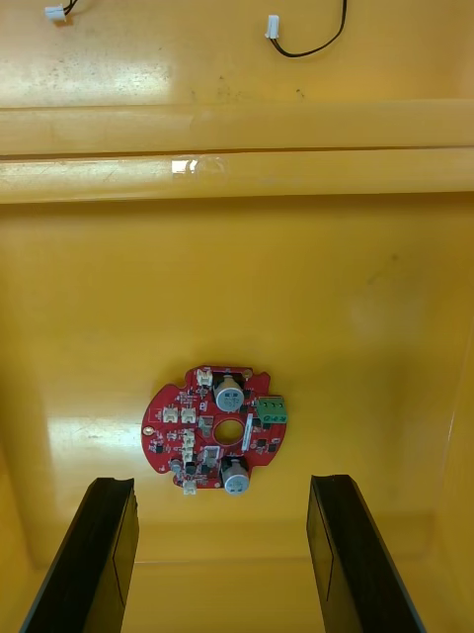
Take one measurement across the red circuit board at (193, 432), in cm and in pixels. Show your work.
Actual size ~ 7.4 cm
Endpoints: (143, 450), (256, 410)
Apparent size = sqrt((256 - 143)**2 + (450 - 410)**2) = 120 px
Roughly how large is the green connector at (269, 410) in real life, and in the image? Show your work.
Actual size ~ 1.8 cm
Endpoints: (257, 410), (285, 410)
Apparent size = 285 - 257 = 28 px
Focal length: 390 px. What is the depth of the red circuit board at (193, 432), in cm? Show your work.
Depth = focal length * actual size / apparent size = 390 * 7.4 / 120 = 24.1 cm
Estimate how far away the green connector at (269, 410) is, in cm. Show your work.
Depth = focal length * actual size / apparent size = 390 * 1.8 / 28 = 25.1 cm
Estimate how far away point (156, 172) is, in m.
0.140
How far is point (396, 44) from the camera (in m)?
0.182
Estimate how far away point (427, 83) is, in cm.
18.7
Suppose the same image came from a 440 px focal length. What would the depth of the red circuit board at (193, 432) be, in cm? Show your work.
Depth = focal length * actual size / apparent size = 440 * 7.4 / 120 = 27.1 cm
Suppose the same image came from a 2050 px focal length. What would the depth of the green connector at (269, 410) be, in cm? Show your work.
Depth = focal length * actual size / apparent size = 2050 * 1.8 / 28 = 131.8 cm
